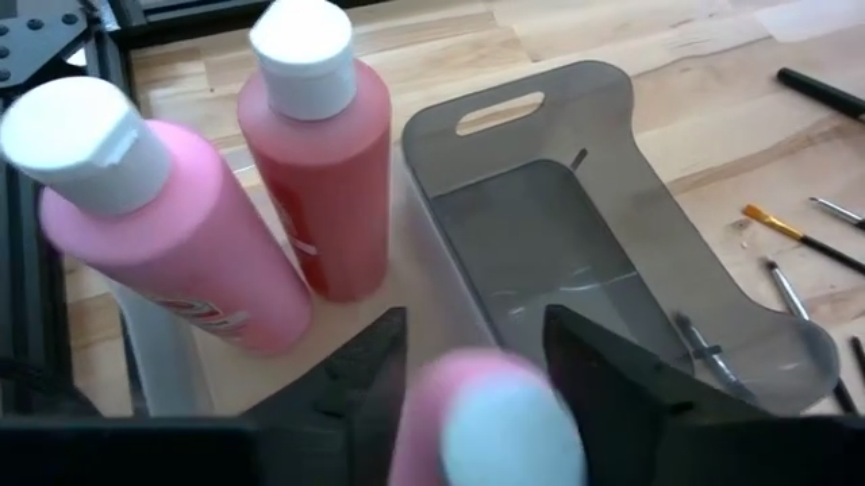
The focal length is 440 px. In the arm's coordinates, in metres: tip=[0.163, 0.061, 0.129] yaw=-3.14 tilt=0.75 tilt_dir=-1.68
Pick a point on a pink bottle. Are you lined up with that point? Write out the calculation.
Pink bottle: pixel (493, 419)
Going straight down, the gripper lands at: (429, 382)
Error right in the image ~ 0.000 m
Error up in the image ~ -0.023 m
Image right, in the arm's axes = (cos(yaw), sin(yaw)) = (cos(-3.14), sin(-3.14)) = (-1.000, -0.002)
Image up, in the arm's axes = (-sin(yaw), cos(yaw)) = (0.002, -1.000)
Move = error right * image right + error up * image up = 0.000 * (-1.000, -0.002) + (-0.023) * (0.002, -1.000) = (0.000, 0.023) m
Goal = tip + move = (0.163, 0.061) + (0.000, 0.023) = (0.163, 0.084) m
Length of the move = sqrt(0.000**2 + 0.023**2) = 0.023 m
Lined up (within 0.02 m)? 0.023 >= 0.02, so no
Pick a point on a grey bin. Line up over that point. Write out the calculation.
Grey bin: pixel (595, 270)
Going straight down, the gripper lands at: (429, 382)
Error right in the image ~ 0.107 m
Error up in the image ~ 0.071 m
Image right, in the arm's axes = (cos(yaw), sin(yaw)) = (cos(-3.14), sin(-3.14)) = (-1.000, -0.002)
Image up, in the arm's axes = (-sin(yaw), cos(yaw)) = (0.002, -1.000)
Move = error right * image right + error up * image up = 0.107 * (-1.000, -0.002) + 0.071 * (0.002, -1.000) = (-0.107, -0.071) m
Goal = tip + move = (0.163, 0.061) + (-0.107, -0.071) = (0.056, -0.010) m
Length of the move = sqrt((-0.107)**2 + (-0.071)**2) = 0.128 m
Lined up before moving (within 0.02 m)? 0.128 >= 0.02, so no
